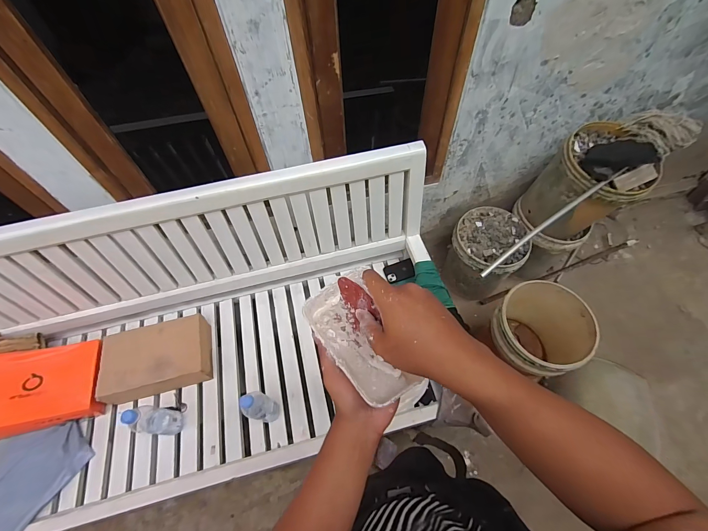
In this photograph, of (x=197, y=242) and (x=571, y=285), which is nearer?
(x=197, y=242)

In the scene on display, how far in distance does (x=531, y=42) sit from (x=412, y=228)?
644mm

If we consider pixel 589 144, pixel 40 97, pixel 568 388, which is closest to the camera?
pixel 40 97

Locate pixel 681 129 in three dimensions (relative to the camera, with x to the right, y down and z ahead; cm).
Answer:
(109.8, -45.5, 106.8)

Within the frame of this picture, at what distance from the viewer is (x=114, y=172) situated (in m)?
0.973

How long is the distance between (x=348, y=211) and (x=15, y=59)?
851 mm

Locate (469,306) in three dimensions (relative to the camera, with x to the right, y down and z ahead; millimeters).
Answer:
(604, 212, 1667)

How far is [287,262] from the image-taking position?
114.6 cm

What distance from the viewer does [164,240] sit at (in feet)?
3.182

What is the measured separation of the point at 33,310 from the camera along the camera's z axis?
1.043m

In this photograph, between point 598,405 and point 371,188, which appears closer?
point 371,188

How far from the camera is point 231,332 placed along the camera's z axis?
118.0cm

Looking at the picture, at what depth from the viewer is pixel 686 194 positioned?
6.704ft

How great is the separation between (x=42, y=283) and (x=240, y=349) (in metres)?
0.633

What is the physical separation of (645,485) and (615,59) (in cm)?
134.8

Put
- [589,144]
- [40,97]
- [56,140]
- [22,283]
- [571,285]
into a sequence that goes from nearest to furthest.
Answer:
[40,97], [56,140], [22,283], [589,144], [571,285]

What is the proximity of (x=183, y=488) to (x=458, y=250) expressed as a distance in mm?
1255

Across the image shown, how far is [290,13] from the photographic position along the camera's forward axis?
0.733 metres

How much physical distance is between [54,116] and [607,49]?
163.2cm

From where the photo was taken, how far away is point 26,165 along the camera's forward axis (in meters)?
0.889

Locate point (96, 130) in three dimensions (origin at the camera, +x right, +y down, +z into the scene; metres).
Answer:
(-0.682, -0.358, 0.843)

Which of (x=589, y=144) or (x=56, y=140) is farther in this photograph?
(x=589, y=144)

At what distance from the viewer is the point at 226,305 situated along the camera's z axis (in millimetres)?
1252
